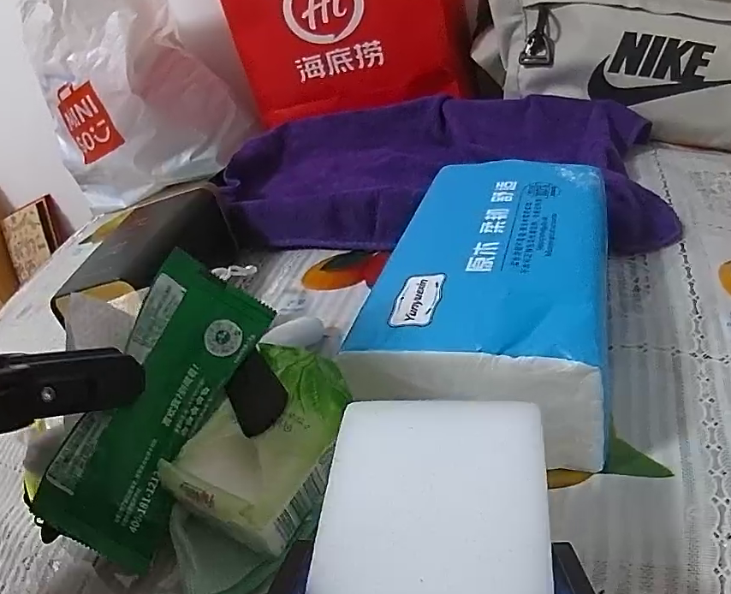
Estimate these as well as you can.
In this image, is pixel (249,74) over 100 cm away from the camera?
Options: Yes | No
No
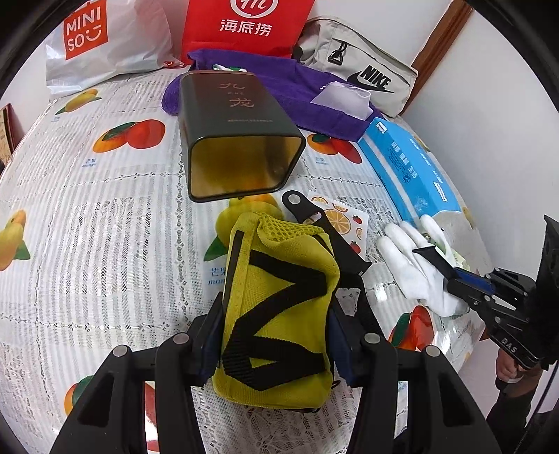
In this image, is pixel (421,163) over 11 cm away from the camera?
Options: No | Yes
Yes
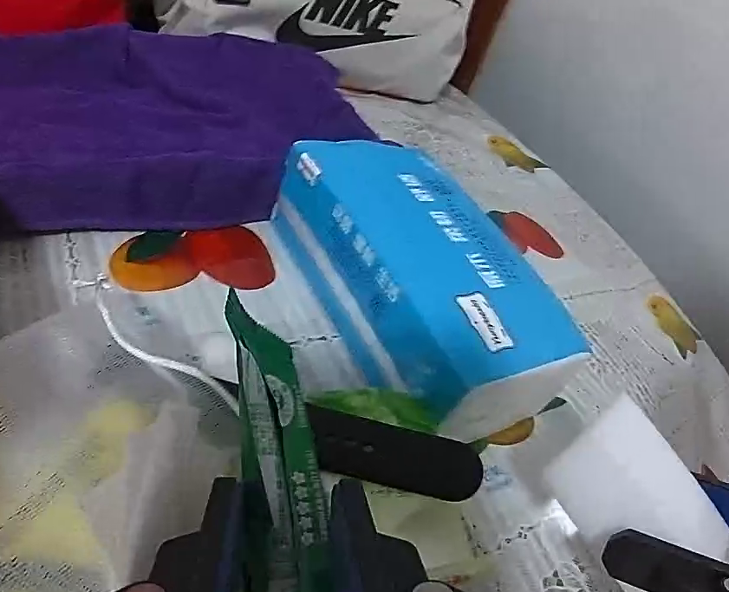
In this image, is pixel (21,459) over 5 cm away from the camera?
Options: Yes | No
Yes
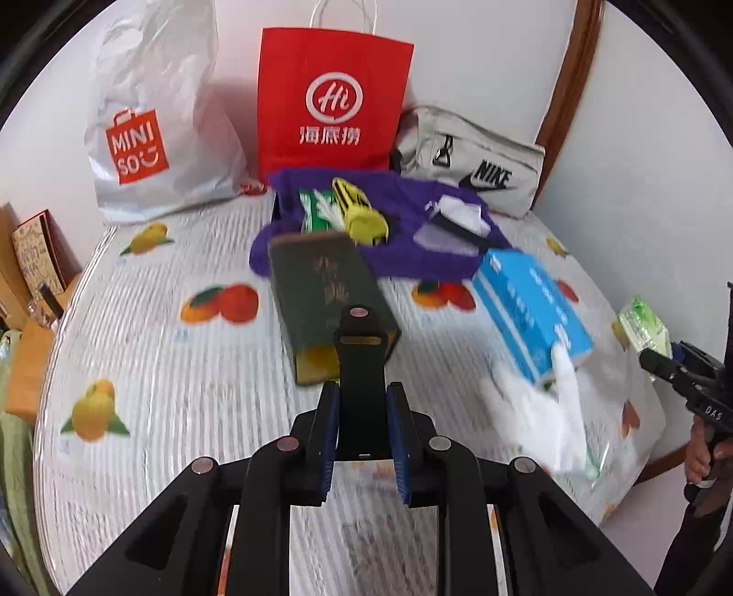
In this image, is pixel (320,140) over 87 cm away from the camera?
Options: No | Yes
No
